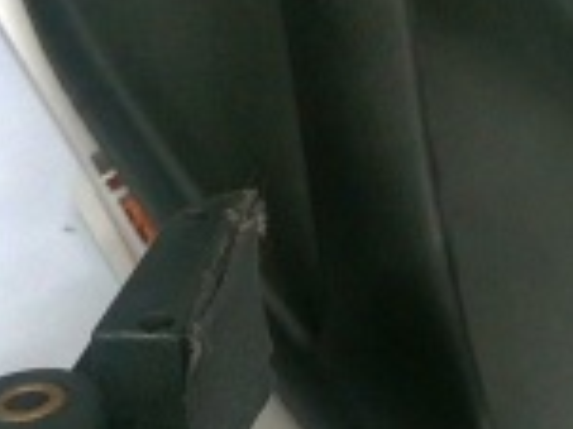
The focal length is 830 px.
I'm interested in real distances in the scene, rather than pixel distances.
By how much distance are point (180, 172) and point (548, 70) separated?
9.9 centimetres

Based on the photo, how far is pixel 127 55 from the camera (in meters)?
0.176

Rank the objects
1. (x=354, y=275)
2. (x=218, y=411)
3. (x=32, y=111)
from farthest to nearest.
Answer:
(x=32, y=111) > (x=354, y=275) > (x=218, y=411)

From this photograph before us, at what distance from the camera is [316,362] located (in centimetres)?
14.5

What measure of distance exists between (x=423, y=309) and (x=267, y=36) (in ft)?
0.260

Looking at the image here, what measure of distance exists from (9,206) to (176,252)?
0.290m

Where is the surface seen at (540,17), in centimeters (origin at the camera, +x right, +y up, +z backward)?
(6.5, 5.0, -20.6)

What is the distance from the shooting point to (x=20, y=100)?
38.3cm

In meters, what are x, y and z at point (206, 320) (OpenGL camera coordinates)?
(-0.008, -0.010, -0.081)

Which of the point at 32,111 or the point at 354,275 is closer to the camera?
the point at 354,275

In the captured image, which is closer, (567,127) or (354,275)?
(354,275)

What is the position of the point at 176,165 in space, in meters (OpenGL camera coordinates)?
(-0.021, 0.010, -0.164)

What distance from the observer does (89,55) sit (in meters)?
0.173

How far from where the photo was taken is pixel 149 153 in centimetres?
16.4

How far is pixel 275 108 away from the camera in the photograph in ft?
0.580

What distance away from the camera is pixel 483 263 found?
0.604 feet

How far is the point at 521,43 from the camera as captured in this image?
8.04 inches

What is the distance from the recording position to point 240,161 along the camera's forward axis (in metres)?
0.171

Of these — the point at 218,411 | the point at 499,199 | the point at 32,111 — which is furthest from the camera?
the point at 32,111

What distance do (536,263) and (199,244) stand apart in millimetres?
113

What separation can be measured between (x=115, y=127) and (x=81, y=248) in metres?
0.200

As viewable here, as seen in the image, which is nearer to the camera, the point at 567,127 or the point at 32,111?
the point at 567,127

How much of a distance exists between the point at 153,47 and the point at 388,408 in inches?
3.60
